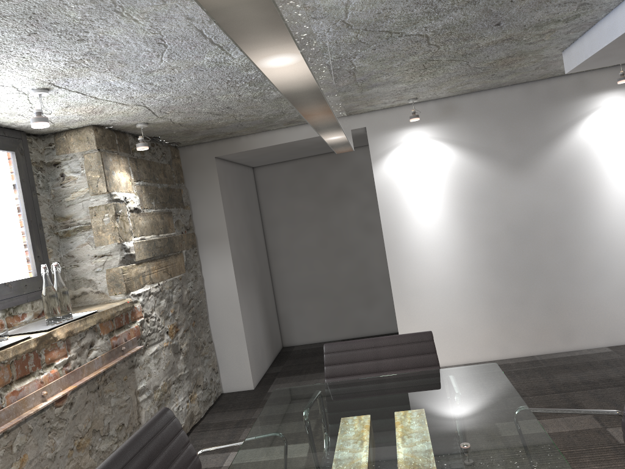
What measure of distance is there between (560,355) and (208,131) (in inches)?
127

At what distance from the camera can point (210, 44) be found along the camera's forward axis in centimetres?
219

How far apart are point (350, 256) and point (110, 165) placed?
10.1 ft

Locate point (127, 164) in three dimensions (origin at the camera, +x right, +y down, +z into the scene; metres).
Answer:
(-1.22, -0.46, 3.58)

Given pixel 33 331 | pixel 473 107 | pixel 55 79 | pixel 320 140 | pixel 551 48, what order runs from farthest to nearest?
pixel 320 140 → pixel 473 107 → pixel 551 48 → pixel 33 331 → pixel 55 79

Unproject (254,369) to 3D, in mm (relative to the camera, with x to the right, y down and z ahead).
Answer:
(-508, 1191, 4768)

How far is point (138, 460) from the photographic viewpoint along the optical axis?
1557 mm

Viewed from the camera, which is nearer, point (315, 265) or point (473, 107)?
point (473, 107)

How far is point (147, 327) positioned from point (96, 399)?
71 centimetres

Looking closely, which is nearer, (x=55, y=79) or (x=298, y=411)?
(x=298, y=411)

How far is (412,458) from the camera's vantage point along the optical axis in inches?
57.6

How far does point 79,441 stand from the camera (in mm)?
2618

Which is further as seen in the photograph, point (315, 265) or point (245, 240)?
point (315, 265)

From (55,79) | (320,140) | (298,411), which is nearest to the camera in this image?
(298,411)

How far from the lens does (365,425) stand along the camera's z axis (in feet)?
5.68

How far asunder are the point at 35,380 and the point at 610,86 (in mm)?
4303

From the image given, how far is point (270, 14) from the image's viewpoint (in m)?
0.59

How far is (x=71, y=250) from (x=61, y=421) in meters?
1.17

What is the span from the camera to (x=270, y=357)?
17.7ft

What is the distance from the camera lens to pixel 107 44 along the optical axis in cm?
202

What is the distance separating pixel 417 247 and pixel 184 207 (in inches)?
76.5

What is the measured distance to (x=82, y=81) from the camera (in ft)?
7.86

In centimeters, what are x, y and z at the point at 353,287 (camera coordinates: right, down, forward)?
(45, 57, 586)
